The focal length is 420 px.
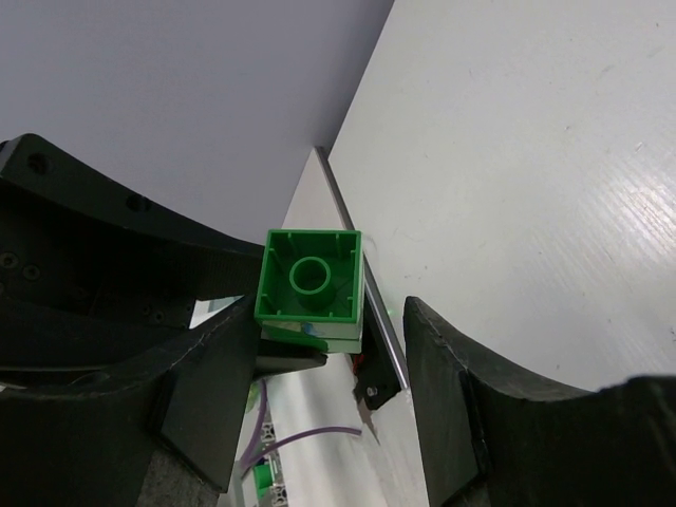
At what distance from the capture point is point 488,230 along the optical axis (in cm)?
33.9

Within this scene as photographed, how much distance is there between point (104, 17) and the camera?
17.39 inches

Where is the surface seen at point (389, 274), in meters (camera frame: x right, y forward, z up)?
(0.049, 0.474, -0.026)

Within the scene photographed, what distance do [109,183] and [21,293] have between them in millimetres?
48

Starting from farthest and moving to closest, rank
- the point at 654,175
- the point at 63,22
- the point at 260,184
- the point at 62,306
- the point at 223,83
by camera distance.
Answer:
the point at 260,184, the point at 223,83, the point at 63,22, the point at 654,175, the point at 62,306

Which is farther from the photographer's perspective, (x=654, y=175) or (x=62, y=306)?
(x=654, y=175)

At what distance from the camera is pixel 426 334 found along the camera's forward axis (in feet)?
0.344

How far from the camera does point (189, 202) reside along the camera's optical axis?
682 mm

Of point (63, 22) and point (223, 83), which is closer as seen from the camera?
point (63, 22)

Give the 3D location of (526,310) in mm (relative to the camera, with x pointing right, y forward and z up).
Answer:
(133, 306, -43)

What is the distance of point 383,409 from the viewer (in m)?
0.473

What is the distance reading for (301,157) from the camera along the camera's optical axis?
67.6 cm

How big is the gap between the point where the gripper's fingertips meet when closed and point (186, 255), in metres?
0.062

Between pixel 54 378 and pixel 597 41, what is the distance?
1.073 ft

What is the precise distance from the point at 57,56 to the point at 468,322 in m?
0.520

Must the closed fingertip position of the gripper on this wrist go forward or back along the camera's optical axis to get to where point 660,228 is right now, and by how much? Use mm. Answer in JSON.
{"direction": "forward", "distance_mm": 76}

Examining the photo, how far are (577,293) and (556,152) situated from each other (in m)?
0.096

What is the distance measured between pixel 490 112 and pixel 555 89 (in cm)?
6.0

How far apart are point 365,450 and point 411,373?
45.7 centimetres

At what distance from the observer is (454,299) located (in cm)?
37.6

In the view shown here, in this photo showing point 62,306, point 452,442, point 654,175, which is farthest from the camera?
point 654,175

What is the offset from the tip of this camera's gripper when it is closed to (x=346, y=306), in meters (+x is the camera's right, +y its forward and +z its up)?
(0.006, -0.011, 0.000)

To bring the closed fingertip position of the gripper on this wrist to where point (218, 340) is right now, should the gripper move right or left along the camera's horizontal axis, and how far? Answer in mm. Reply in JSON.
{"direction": "left", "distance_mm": 26}

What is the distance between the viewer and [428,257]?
1.346 ft

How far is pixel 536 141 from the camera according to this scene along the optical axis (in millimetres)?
297

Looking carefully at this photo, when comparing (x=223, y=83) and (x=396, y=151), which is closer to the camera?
(x=396, y=151)

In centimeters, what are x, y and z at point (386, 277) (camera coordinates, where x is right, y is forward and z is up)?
(4.6, 48.2, -3.0)
